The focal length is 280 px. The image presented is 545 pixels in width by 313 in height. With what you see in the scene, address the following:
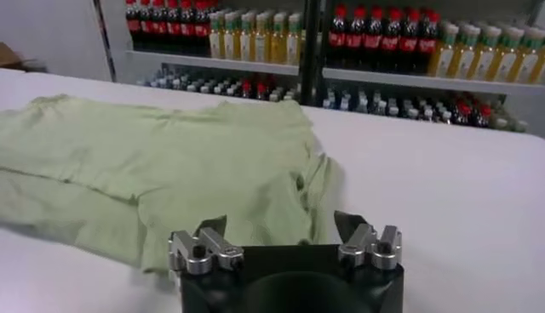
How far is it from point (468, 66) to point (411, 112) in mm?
267

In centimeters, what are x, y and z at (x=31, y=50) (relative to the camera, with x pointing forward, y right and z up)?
(229.5, -199.5, 89.6)

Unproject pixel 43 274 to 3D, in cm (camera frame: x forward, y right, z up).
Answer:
(24.0, -19.9, -9.8)

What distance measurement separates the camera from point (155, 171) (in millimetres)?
374

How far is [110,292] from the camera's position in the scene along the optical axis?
229 millimetres

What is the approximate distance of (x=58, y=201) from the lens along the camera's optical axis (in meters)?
0.321

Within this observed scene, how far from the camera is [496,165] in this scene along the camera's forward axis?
422mm

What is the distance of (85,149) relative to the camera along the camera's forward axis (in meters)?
0.416

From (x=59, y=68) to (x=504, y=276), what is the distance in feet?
9.909

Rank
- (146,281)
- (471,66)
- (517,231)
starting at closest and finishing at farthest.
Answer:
(146,281)
(517,231)
(471,66)

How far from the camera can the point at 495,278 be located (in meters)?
0.253

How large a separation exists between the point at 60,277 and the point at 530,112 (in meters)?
1.798

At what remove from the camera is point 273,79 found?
4.960 feet

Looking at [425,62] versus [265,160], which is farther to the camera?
[425,62]

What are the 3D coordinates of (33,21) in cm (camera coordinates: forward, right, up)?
(216.1, -186.2, 106.5)

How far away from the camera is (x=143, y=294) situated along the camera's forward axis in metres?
0.229

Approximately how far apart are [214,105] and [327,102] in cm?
84.8

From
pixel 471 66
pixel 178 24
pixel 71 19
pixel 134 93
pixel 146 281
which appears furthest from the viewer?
pixel 71 19

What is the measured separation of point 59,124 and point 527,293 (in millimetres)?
664

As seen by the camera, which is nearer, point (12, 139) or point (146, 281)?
point (146, 281)

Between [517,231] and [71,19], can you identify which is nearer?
[517,231]

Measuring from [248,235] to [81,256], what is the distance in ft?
0.508

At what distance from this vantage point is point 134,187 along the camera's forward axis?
343 millimetres
